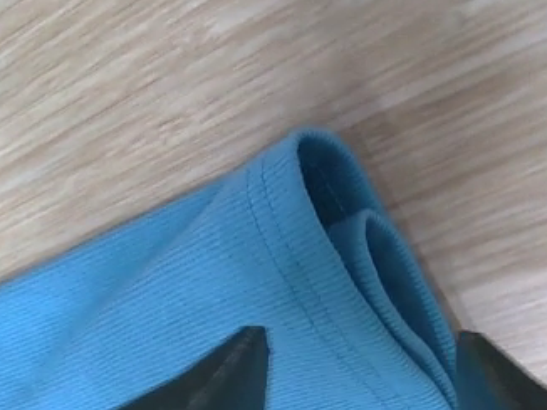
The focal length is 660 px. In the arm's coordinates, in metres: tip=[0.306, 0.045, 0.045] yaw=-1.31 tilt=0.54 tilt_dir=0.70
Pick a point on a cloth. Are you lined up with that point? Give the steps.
Cloth: at (287, 247)
Spot straight below the gripper: (373, 315)
Offset right in the picture ~ -0.020 m
Offset up in the picture ~ 0.017 m
Picture right, in the arm's axes = (cos(yaw), sin(yaw)) = (cos(-1.31), sin(-1.31)) = (0.258, -0.966)
Picture up, in the arm's axes = (-sin(yaw), cos(yaw)) = (0.966, 0.258)
Move = offset right * picture right + offset up * picture up = -0.020 * (0.258, -0.966) + 0.017 * (0.966, 0.258) = (0.011, 0.024) m
New position = tip + move = (0.306, 0.045) + (0.011, 0.024) = (0.317, 0.069) m
Distance to move = sqrt(0.011**2 + 0.024**2) = 0.026 m
Lined up (within 0.02 m)? 0.026 >= 0.02, so no
